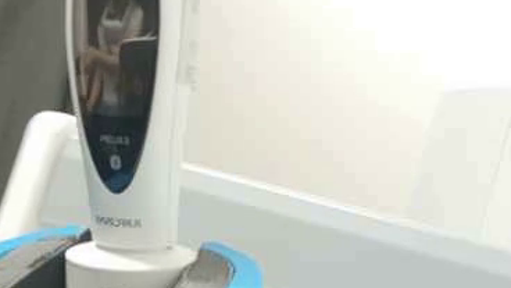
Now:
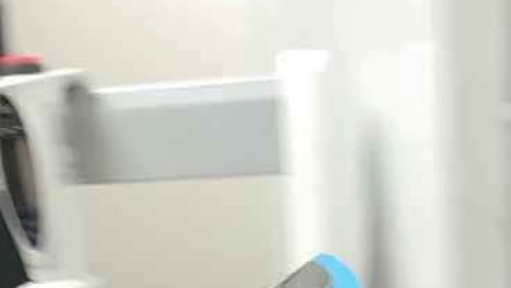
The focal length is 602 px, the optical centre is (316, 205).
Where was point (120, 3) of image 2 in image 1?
[259, 59]
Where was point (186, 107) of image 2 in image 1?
[398, 246]
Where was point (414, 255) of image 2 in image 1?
out of view
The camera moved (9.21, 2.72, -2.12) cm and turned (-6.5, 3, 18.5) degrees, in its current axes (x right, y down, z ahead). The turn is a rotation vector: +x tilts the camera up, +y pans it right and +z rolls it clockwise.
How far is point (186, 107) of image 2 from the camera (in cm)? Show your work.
Match in image 1: (398, 246)
Lens distortion: small
Corrected for the turn = (398, 246) rotated by (6.5, -3, -18.5) degrees = (364, 156)
Parallax in x = 364 - 186 = 178 px
Pixels from centre = 364 - 316 = 48 px
Depth = (focal length * move right - pixels from centre * move ahead) / parallax = (602 * 9.21 - 48 * (-2.12)) / 178 = (5544.42 - (-101.76)) / 178 = 5646.18 / 178 = 31.7 cm
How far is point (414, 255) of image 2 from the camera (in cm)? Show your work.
Match in image 1: out of view, so can't triangulate
Estimated depth ~ 30.9 cm
